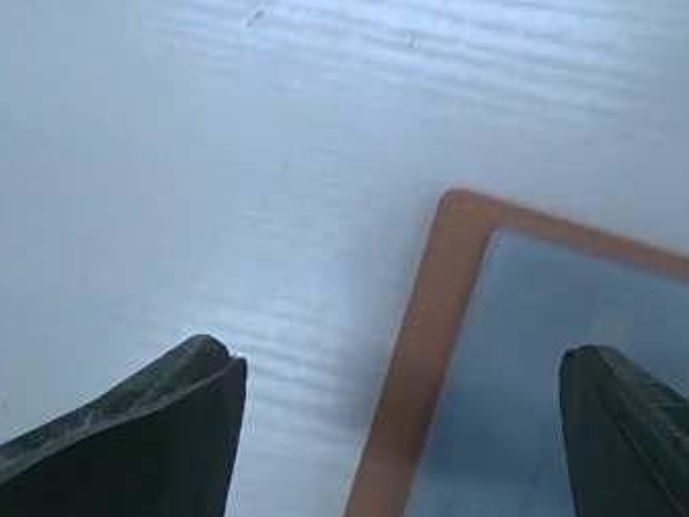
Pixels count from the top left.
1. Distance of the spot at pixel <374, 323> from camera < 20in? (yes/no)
yes
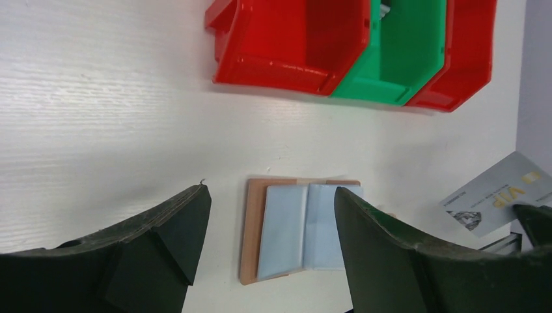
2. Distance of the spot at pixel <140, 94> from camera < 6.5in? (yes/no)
no
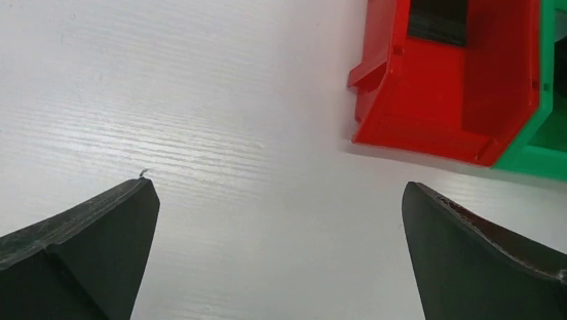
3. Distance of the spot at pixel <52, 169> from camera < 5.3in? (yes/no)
no
